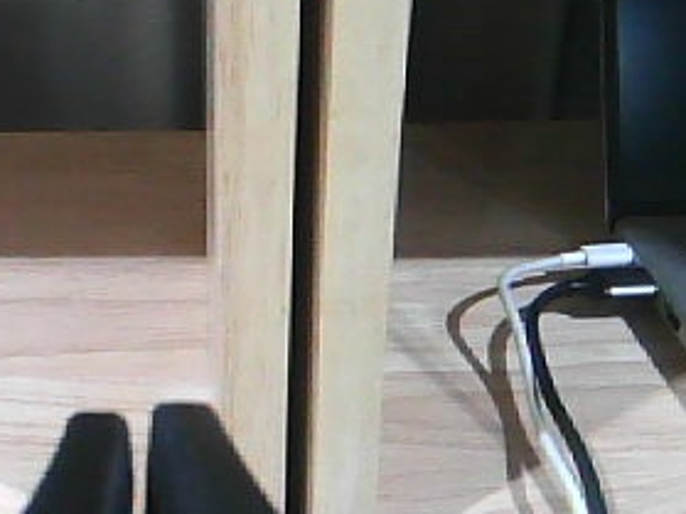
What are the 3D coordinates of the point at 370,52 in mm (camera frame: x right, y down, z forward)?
(6, -44, 266)

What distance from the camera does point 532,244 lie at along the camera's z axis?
0.504 m

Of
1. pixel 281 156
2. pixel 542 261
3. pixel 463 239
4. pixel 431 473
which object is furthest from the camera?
pixel 463 239

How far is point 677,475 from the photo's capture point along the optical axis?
38.6 cm

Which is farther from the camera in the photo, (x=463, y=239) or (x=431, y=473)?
(x=463, y=239)

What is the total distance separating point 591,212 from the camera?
0.531 meters

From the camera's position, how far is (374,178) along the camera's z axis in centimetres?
28.2

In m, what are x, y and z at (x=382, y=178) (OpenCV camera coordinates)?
(0.009, -0.018, 0.282)

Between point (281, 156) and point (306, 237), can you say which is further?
point (306, 237)

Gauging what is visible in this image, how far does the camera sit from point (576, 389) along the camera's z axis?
0.419 meters

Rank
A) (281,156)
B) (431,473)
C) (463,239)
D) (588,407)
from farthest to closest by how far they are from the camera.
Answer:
(463,239) > (588,407) > (431,473) > (281,156)

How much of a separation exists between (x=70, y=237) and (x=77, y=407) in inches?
4.58

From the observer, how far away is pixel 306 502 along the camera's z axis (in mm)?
332

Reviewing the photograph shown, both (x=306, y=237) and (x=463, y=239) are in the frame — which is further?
(x=463, y=239)

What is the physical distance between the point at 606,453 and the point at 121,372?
15.4cm

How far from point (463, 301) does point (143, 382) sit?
0.420 ft

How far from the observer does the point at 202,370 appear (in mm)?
413

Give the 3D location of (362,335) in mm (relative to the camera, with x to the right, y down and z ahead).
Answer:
(5, 19, 303)

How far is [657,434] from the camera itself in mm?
402

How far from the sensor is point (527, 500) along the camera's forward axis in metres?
0.370

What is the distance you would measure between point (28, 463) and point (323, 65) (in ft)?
0.551

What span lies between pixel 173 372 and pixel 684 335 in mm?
170

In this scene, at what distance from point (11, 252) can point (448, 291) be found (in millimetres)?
171
